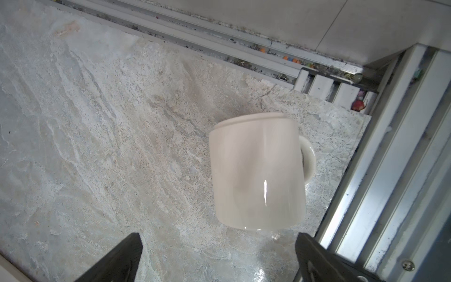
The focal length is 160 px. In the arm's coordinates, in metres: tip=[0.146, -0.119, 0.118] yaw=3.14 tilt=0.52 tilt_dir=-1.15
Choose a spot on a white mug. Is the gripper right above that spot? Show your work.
White mug: at (262, 172)
Going straight down, the gripper lands at: (230, 213)
Gap right in the image ~ 0.026 m
Gap up in the image ~ 0.034 m
Image right, in the arm's axes = (cos(yaw), sin(yaw)) = (cos(3.14), sin(3.14)) = (-1.000, 0.002)
Image up, in the arm's axes = (-sin(yaw), cos(yaw)) = (-0.002, -1.000)
Move = gap right * image right + gap up * image up = 0.026 * (-1.000, 0.002) + 0.034 * (-0.002, -1.000) = (-0.026, -0.034) m
New position = tip + move = (0.146, -0.119) + (-0.026, -0.034) = (0.120, -0.153) m
Length of the move = sqrt((-0.026)**2 + (-0.034)**2) = 0.043 m
Lined up (within 0.02 m)? 0.043 >= 0.02, so no
